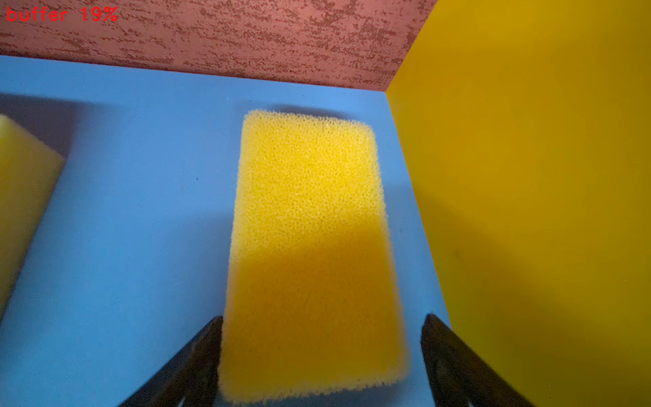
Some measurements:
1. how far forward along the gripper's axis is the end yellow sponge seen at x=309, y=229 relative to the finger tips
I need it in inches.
0.7 in
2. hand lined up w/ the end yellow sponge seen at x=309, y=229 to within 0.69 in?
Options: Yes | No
No
